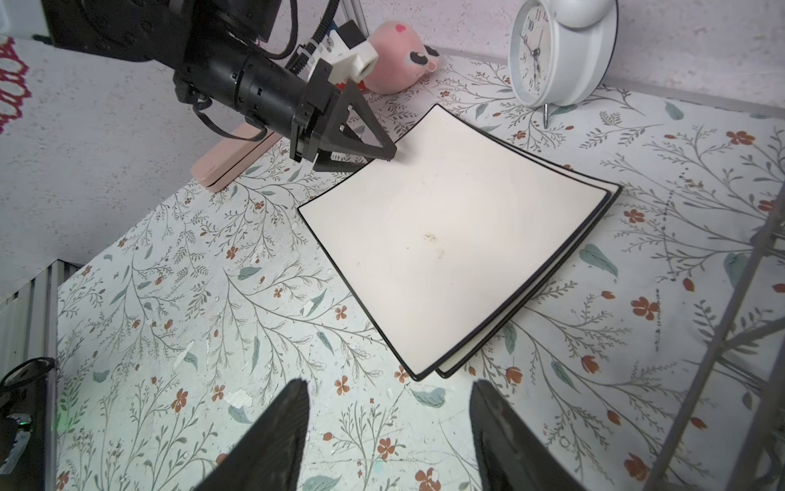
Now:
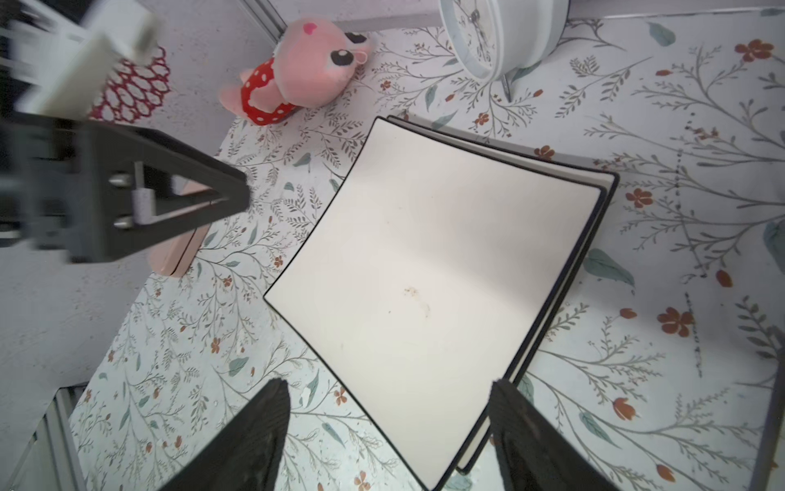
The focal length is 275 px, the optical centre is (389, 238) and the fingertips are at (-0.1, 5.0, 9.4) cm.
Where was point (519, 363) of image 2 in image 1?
[505, 310]
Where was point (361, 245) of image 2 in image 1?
[394, 196]
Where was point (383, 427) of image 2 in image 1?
[382, 327]
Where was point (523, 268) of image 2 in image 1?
[528, 239]
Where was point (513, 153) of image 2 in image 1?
[541, 159]
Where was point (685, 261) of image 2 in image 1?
[661, 267]
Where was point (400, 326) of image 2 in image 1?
[413, 262]
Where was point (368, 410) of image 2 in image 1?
[372, 313]
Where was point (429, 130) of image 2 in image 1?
[475, 127]
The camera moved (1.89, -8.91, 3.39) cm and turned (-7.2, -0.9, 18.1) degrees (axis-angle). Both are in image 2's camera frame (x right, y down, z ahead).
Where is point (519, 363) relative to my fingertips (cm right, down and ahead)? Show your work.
Same point in image 1: (505, 310)
Lens distortion: small
Without the rotation = (505, 310) rotated by (7.2, 0.9, -18.1) degrees = (519, 236)
Parallax in y = 236 - 363 = -127 px
Pixels from centre = 236 - 238 = -2 px
Depth = (focal length * move down - pixels from centre * move ahead) / parallax = (275 * (-8.91) - (-2) * 3.39) / (-127) = (-2450.25 - (-6.78)) / (-127) = -2443.47 / (-127) = 19.2 cm
Right of the camera ~ 9.0 cm
Down from the camera ~ 8.2 cm
From the fingertips = (right, down, depth) - fingertips = (9.0, 8.2, 19.2) - (-0.1, 5.0, 9.4) = (9.1, 3.2, 9.8) cm
Is that point where the fingertips would close? no
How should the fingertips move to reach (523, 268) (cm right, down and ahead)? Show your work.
Same point in image 1: (528, 239)
Lens distortion: small
Without the rotation = (528, 239) rotated by (7.2, 0.9, -18.1) degrees = (524, 159)
Parallax in y = 159 - 268 = -109 px
Pixels from centre = 159 - 238 = -79 px
Depth = (focal length * move down - pixels from centre * move ahead) / parallax = (275 * (-8.91) - (-79) * 3.39) / (-109) = (-2450.25 - (-267.81)) / (-109) = -2182.44 / (-109) = 20.0 cm
Right of the camera = (x - centre x) * depth / focal length = (523 - 389) * 20.0 / 275 = 9.7 cm
Down from the camera = (y - centre y) * depth / focal length = (268 - 238) * 20.0 / 275 = 2.2 cm
From the fingertips = (right, down, depth) - fingertips = (9.7, 2.2, 20.0) - (-0.1, 5.0, 9.4) = (9.8, -2.8, 10.6) cm
Is that point where the fingertips would close? no
